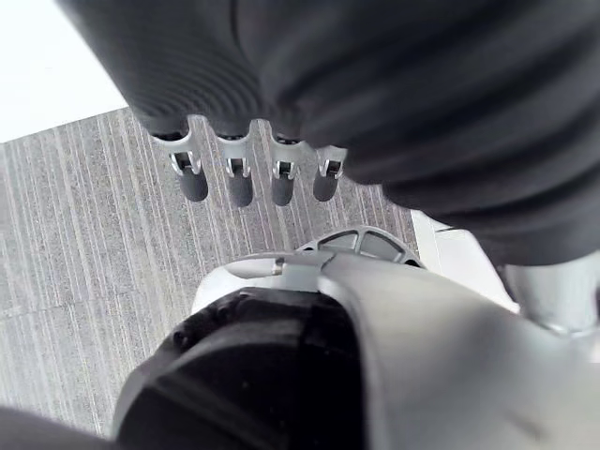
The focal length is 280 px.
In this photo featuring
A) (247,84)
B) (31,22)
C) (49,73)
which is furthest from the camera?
(49,73)

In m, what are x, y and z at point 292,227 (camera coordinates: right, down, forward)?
(-0.033, -0.011, 0.551)

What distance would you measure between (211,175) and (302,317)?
0.545 metres

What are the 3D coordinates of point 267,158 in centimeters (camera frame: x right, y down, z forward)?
(-8.0, -14.4, 55.2)

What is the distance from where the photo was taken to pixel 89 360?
0.569m

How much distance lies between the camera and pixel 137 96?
7.9cm

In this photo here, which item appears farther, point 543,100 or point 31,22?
point 31,22

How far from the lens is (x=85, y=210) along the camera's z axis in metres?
0.572

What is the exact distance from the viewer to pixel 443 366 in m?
0.054

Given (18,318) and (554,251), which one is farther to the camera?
(18,318)

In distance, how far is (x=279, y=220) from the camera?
552 millimetres

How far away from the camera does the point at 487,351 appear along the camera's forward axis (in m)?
0.062

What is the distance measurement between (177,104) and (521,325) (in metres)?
0.117

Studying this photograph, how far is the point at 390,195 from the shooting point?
0.266ft

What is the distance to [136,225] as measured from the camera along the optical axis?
0.565 meters

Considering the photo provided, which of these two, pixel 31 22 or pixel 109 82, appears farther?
pixel 109 82

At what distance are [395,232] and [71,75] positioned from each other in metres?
0.692

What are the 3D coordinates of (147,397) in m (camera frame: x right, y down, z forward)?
(-0.023, 0.024, 0.041)

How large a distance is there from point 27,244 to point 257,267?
73.6cm

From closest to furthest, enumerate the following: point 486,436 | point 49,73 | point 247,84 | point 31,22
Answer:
point 486,436 < point 247,84 < point 31,22 < point 49,73

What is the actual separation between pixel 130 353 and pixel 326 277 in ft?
2.129

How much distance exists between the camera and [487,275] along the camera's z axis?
1.256 feet

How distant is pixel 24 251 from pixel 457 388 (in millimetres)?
807
